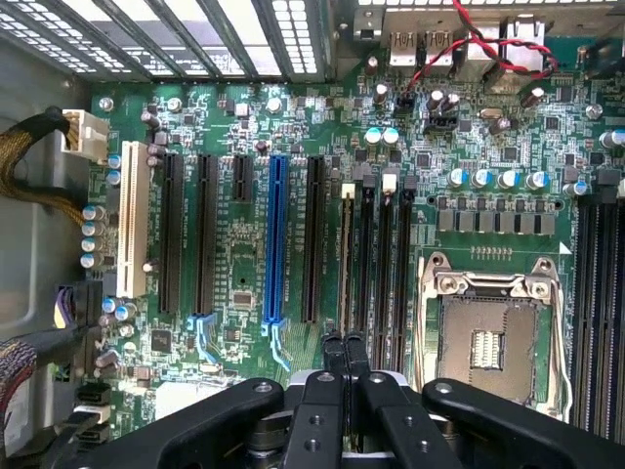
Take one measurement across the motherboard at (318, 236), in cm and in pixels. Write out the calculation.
Physical size ≈ 27.2 cm
Edges: (83, 246), (579, 227)
Size in the image = √((579 - 83)² + (246 - 227)²) = 496 px
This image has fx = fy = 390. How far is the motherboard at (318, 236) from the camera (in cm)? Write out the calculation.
Distance from the camera = focal length · physical size / size in the image = 390 · 27.2 / 496 = 21.4 cm
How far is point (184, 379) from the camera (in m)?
0.22
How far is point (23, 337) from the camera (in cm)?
15.8
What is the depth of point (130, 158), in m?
0.21
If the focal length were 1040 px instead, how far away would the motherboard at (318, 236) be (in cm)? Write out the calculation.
Distance from the camera = focal length · physical size / size in the image = 1040 · 27.2 / 496 = 57.0 cm
